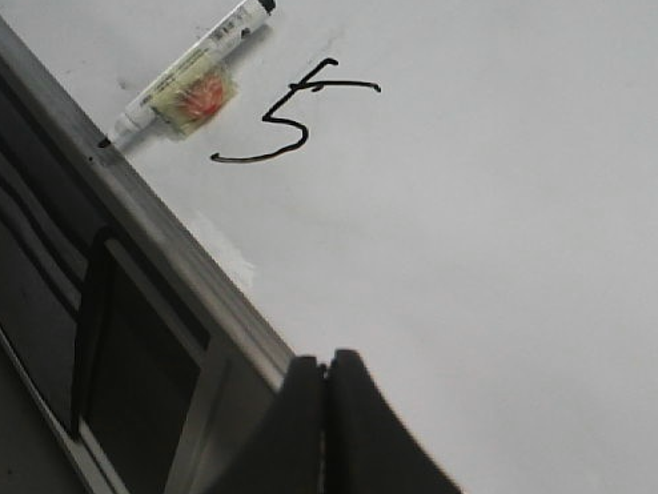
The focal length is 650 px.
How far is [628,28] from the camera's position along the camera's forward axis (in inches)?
12.58

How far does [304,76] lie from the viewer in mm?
376

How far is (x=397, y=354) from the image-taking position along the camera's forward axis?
0.305 meters

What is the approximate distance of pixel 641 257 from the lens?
0.284 meters

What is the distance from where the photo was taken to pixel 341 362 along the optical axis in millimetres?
110

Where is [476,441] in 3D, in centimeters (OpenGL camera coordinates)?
(6.3, -8.3, -28.2)

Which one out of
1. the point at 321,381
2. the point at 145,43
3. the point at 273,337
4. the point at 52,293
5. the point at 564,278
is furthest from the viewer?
the point at 52,293

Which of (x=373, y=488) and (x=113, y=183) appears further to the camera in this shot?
(x=113, y=183)

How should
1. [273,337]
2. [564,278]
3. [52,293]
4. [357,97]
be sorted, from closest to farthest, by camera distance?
[564,278] < [273,337] < [357,97] < [52,293]

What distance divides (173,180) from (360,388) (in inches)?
11.97

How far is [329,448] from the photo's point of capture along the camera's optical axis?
0.307 ft

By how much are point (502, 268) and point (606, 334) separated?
52 millimetres

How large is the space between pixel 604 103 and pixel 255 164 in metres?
0.184

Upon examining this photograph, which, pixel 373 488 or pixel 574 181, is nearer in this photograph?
pixel 373 488

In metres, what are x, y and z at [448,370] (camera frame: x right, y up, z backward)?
(0.054, -0.056, -0.295)

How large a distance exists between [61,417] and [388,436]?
2.333 ft

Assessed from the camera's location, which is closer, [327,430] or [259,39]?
[327,430]

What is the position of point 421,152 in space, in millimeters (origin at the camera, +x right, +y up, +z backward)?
(48, 49, -335)

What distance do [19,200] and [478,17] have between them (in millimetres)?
455

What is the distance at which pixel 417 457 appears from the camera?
8.1 centimetres

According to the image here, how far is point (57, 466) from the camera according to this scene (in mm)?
1037

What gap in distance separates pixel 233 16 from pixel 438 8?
0.129m

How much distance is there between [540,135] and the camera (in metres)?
0.317
